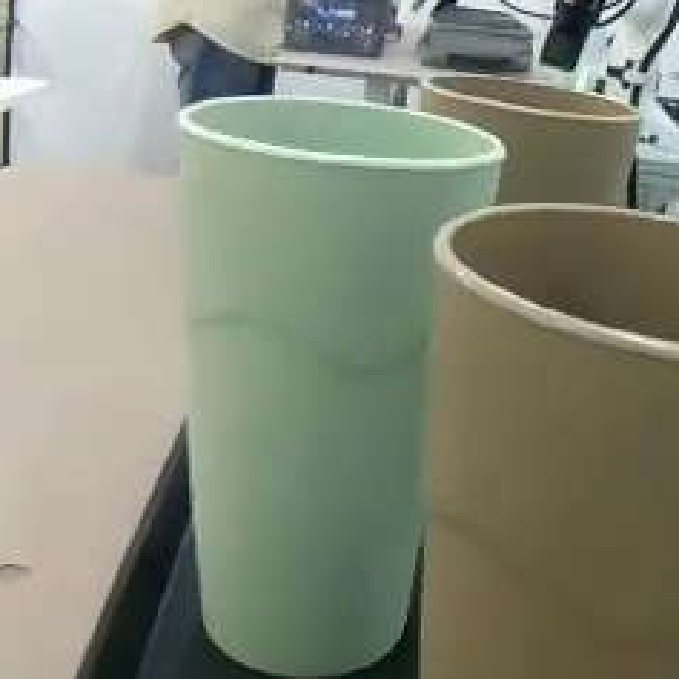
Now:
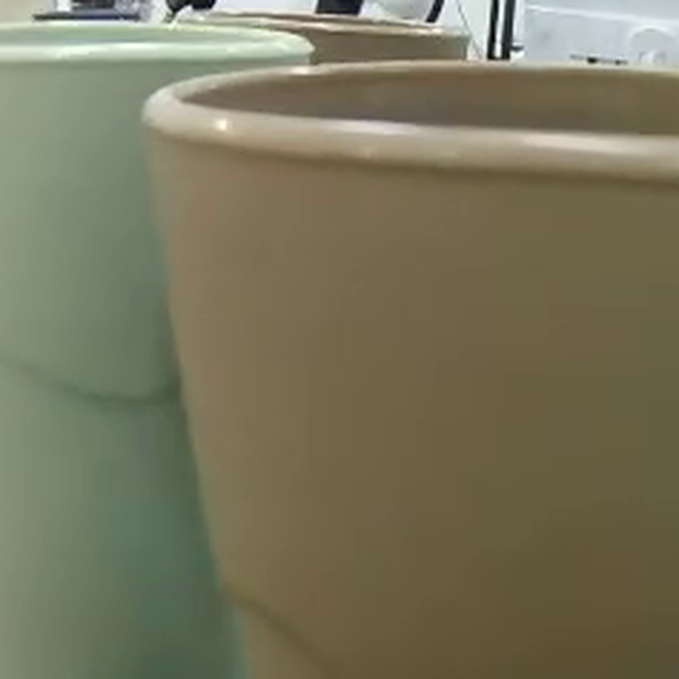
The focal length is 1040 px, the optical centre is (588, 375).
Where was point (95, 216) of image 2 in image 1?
[352, 260]
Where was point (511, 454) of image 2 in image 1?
[521, 424]
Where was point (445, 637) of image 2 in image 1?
[491, 502]
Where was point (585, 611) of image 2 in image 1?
[549, 497]
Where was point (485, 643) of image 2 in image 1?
[507, 506]
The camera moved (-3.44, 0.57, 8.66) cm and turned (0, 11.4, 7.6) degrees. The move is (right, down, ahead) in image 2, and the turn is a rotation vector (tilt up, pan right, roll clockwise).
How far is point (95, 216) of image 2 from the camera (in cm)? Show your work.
Match in image 1: (352, 260)
Lens distortion: too large to triangulate
Estimated depth: about 12.9 cm
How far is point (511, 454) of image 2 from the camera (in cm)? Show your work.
Match in image 1: (521, 424)
Lens distortion: small
Corrected for the turn = (521, 424) rotated by (0, -11.4, -7.6) degrees = (316, 448)
Shift in x = 316 - 511 = -195 px
Pixels from centre = 316 - 588 = -272 px
Depth = (focal length * move right - pixels from centre * move ahead) / shift = (1040 * (-3.44) - (-272) * 8.66) / (-195) = (-3577.6 - (-2355.52)) / (-195) = -1222.08 / (-195) = 6.3 cm
